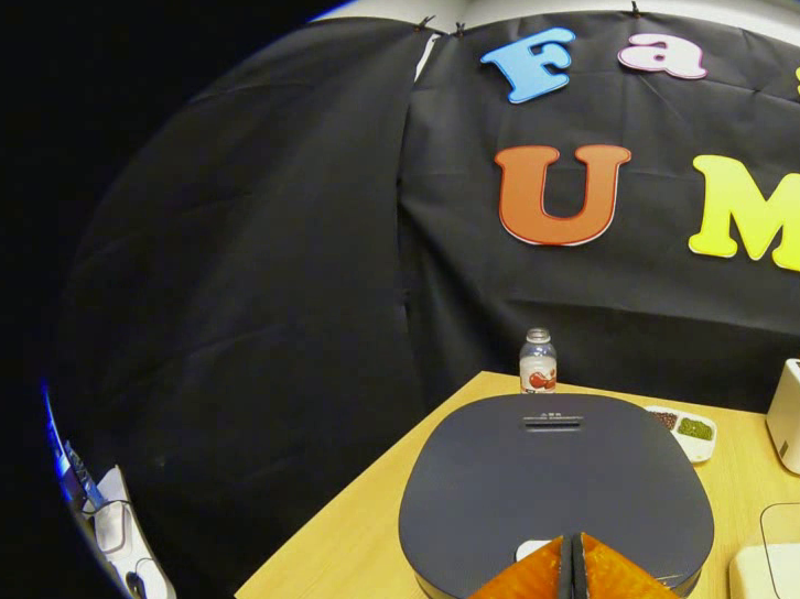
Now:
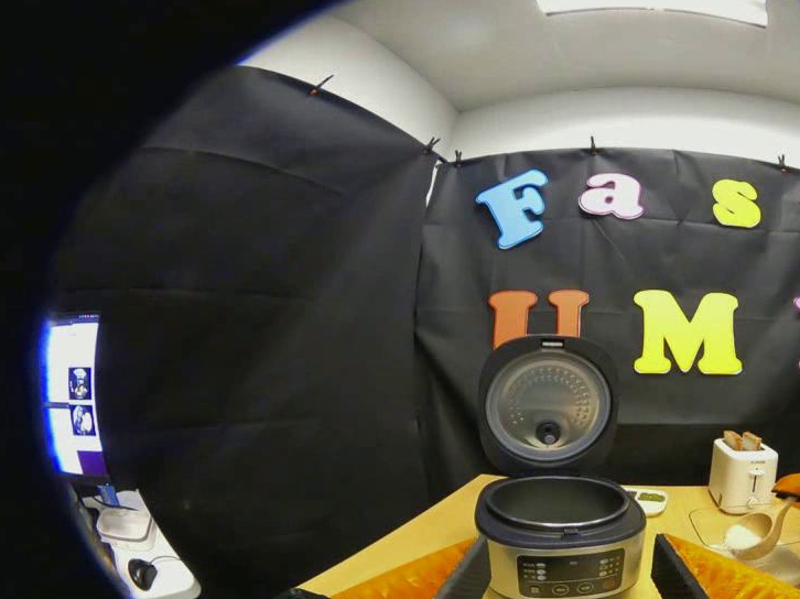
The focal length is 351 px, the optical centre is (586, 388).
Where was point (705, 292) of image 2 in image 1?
[788, 171]
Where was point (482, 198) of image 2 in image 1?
[488, 58]
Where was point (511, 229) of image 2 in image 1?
[527, 84]
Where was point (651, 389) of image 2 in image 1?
[708, 275]
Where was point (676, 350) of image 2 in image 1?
[745, 231]
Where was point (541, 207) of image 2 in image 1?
[567, 61]
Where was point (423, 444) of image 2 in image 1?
[414, 335]
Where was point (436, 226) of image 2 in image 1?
[429, 90]
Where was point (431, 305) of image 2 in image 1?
[422, 171]
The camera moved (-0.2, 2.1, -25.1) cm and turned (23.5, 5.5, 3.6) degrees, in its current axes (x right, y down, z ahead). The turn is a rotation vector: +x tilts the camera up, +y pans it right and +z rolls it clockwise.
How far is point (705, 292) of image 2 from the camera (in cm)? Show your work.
In image 1: (788, 171)
Lens distortion: too large to triangulate
Estimated depth ≈ 104.7 cm
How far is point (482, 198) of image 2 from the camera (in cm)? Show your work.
In image 1: (488, 58)
Lens distortion: too large to triangulate
Estimated depth ≈ 105.4 cm
